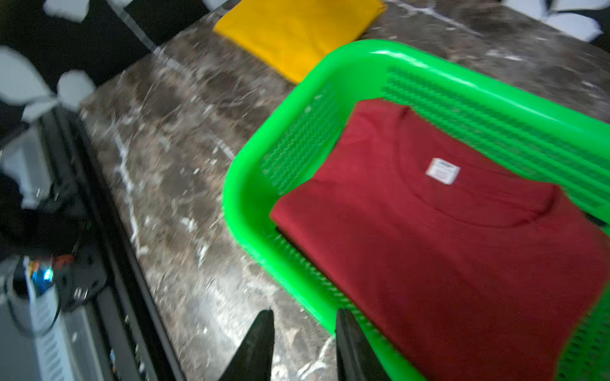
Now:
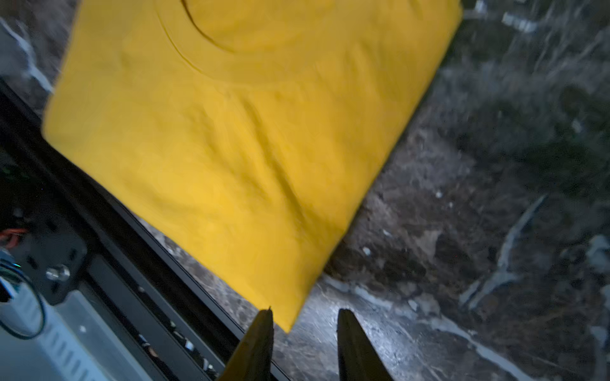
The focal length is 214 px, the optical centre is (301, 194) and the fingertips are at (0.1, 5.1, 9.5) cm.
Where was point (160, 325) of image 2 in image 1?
[128, 347]
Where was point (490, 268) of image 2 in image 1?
[315, 358]
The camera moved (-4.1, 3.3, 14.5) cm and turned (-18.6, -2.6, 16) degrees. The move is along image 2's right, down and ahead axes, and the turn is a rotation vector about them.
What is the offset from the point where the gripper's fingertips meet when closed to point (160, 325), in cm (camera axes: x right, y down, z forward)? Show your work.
In image 1: (128, 347)
Lens distortion: small, but non-square pixels can throw off triangulation
Depth by eye ~ 16.5 cm
Right of the camera ~ -10.9 cm
Down from the camera ~ 9.4 cm
Offset = (right, down, depth) - fingertips = (-10.9, 9.4, 16.5) - (0.1, 5.1, 9.5) = (-11.0, 4.3, 7.0) cm
Between the fingers? no
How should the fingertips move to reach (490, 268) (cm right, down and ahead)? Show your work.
In image 1: (315, 358)
Lens distortion: small
With the camera's turn undone = (315, 358) rotated by (18.6, 2.6, -16) degrees = (351, 259)
Parallax in x = 351 - 490 = -139 px
Pixels from centre = 351 - 301 = 50 px
Depth = (focal length * move right - pixels from centre * move ahead) / parallax = (214 * (-4.1) - 50 * 14.5) / (-139) = (-877.4 - 725) / (-139) = -1602.4 / (-139) = 11.5 cm
Right of the camera ~ 10.2 cm
Down from the camera ~ 3.7 cm
Offset = (right, down, depth) - fingertips = (10.2, 3.7, 11.5) - (0.1, 5.1, 9.5) = (10.1, -1.4, 2.0) cm
Between the fingers? no
